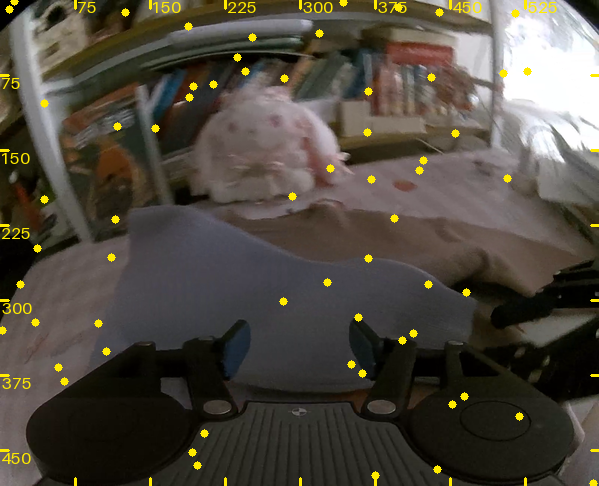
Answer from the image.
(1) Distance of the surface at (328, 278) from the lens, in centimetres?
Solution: 17.9 centimetres
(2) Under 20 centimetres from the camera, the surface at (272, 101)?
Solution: no
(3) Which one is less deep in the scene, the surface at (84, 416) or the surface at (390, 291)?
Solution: the surface at (84, 416)
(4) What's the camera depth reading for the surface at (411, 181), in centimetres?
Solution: 41.5 centimetres
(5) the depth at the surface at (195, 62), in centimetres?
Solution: 38.0 centimetres
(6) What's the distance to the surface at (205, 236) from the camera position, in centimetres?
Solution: 20.4 centimetres
